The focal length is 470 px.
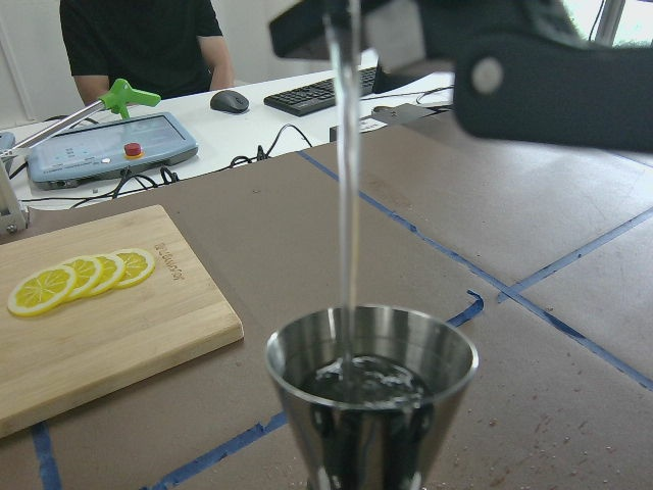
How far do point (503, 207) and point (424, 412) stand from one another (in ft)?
1.753

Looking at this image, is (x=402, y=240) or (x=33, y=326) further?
(x=402, y=240)

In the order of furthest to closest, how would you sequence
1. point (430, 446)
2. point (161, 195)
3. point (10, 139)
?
point (10, 139) > point (161, 195) > point (430, 446)

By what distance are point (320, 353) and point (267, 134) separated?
3.193 ft

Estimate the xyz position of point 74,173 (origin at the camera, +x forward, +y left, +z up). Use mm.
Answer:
(840, 447, 132)

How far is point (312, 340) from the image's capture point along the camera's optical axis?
5.58 inches

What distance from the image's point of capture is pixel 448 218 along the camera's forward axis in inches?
22.32

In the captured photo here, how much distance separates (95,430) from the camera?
1.086 feet

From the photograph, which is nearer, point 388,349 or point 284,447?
point 388,349

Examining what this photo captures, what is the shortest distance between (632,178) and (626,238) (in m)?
0.174

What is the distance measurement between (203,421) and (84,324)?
14.0cm

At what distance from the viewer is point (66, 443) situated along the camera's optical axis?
0.322m

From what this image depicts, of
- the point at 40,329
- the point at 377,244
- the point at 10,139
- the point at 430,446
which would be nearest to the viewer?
the point at 430,446

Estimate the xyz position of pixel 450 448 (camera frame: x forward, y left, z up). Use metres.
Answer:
(0.321, -0.083, -0.136)

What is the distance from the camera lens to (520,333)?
410 millimetres

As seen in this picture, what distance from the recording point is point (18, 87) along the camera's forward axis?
6.913ft

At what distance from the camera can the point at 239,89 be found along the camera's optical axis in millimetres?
1342

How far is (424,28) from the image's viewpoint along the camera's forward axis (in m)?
0.102

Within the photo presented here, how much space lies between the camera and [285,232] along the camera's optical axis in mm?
543

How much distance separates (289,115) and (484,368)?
0.917 m

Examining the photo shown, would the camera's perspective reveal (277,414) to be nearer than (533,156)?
Yes

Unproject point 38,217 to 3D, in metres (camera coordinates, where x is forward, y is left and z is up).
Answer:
(0.547, 0.334, 0.034)

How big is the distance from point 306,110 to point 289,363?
1.103 metres
